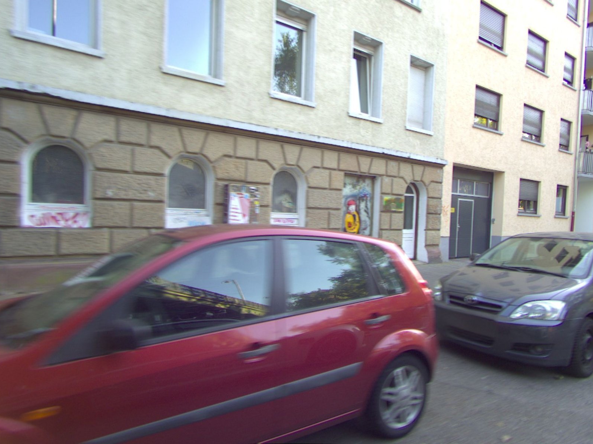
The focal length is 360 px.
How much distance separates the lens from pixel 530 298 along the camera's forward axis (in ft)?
12.3

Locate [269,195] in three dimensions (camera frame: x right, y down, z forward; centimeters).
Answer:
(-62, -58, 835)

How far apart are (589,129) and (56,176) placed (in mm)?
22440

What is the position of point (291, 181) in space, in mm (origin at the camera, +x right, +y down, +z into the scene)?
(-137, -942, 8866)

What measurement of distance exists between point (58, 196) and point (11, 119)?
1281 mm

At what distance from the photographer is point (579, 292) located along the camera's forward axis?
388cm

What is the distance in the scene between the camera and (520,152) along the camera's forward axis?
556 inches

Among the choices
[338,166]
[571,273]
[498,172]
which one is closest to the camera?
[571,273]

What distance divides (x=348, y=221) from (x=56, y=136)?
6572mm

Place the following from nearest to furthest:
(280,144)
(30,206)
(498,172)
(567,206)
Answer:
(30,206), (280,144), (498,172), (567,206)

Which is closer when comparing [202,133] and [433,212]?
[202,133]

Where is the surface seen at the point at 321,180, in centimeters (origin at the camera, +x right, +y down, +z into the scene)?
(60, -96, 873)

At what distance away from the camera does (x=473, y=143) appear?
12.3m

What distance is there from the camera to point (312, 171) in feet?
28.1

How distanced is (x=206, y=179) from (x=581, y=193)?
19.5 meters

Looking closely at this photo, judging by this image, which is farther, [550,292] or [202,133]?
[202,133]

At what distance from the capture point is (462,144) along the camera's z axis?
12.0m

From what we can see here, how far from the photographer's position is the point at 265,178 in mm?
7871

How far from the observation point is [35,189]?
5.88m

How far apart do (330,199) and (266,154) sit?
2.03m

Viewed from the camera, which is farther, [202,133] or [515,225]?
[515,225]

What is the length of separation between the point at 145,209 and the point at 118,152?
1.03m

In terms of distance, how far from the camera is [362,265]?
8.48 ft
